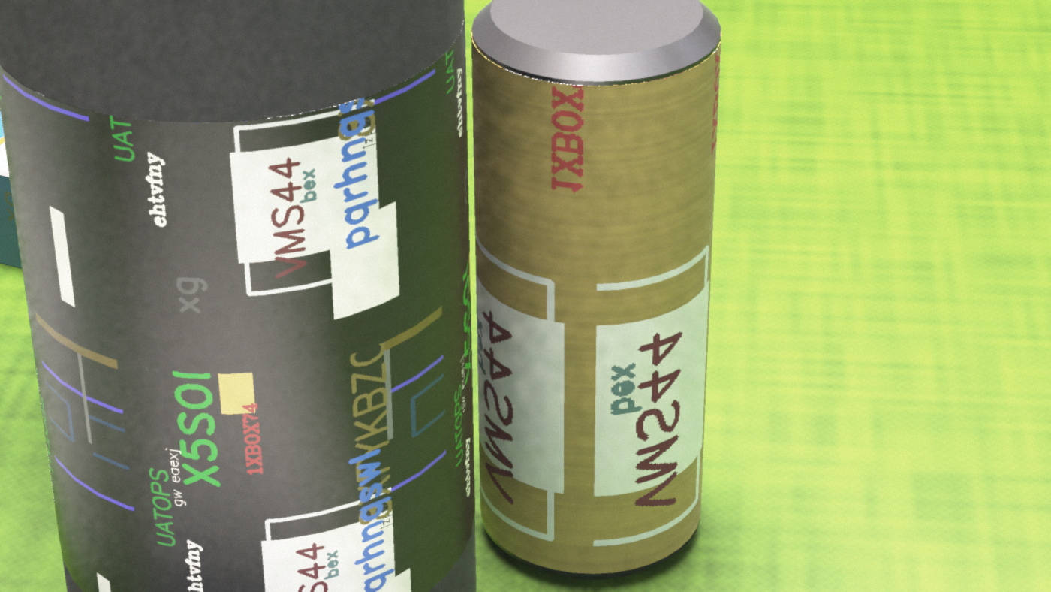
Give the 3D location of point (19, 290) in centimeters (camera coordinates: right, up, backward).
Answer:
(-14.4, 0.2, -64.2)

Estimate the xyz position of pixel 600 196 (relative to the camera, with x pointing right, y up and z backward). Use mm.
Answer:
(16, 21, -470)

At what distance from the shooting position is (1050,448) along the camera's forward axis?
571mm

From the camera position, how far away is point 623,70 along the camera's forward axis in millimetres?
457

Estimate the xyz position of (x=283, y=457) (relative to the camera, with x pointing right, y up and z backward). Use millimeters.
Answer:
(-45, -30, -422)

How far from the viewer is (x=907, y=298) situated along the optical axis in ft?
2.084

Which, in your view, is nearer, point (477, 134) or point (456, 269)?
point (456, 269)

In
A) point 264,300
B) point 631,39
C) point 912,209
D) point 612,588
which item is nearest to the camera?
point 264,300

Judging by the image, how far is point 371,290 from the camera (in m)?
0.413

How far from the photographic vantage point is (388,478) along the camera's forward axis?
1.430 ft

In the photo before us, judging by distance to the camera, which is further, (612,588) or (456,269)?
(612,588)

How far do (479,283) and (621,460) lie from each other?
0.166 ft

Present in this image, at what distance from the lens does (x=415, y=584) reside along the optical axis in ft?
1.491

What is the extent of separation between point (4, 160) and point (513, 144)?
0.225 m

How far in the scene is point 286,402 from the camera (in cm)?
41.6

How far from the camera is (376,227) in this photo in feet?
1.336

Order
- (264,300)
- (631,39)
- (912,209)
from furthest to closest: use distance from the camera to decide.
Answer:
(912,209)
(631,39)
(264,300)

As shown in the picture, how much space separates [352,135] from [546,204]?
0.086 m

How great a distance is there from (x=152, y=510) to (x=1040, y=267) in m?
0.314

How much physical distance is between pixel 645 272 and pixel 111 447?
0.122m

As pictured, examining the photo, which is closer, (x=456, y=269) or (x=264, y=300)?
(x=264, y=300)

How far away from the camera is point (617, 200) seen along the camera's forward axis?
0.470 meters

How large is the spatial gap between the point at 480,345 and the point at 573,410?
0.094 ft
